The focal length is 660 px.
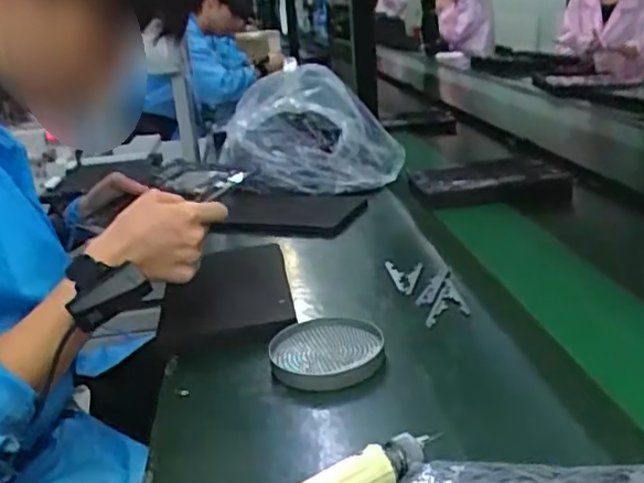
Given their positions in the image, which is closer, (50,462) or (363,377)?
(363,377)

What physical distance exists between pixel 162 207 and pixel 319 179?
1.967 ft

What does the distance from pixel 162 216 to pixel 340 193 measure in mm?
596

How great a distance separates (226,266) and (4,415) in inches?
15.61

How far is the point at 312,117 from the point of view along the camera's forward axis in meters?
1.370

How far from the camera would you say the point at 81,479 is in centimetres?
69.1

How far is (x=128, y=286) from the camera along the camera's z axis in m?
0.589

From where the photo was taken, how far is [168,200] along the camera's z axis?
669mm

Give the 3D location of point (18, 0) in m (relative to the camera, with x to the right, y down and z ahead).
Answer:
(-0.299, -0.237, 0.653)

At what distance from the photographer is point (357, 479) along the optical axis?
46.5 cm

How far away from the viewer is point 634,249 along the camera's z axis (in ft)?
4.049

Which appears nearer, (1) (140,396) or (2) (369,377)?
(2) (369,377)

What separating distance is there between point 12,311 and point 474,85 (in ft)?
5.724

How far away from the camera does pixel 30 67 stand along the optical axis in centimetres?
74.9

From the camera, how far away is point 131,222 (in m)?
0.653

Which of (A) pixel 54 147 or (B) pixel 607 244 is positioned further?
(A) pixel 54 147

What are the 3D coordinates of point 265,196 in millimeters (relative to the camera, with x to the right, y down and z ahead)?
(-105, -82, 1221)

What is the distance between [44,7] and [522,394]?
1.901ft

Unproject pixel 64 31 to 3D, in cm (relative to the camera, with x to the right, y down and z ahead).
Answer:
(-25.9, -21.1, 66.7)

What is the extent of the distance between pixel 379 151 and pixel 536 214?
317 mm

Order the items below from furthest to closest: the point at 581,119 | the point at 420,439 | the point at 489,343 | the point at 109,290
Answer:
the point at 581,119, the point at 489,343, the point at 109,290, the point at 420,439

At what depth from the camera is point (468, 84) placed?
2.133 m

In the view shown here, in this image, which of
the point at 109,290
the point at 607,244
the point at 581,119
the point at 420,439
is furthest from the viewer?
the point at 581,119
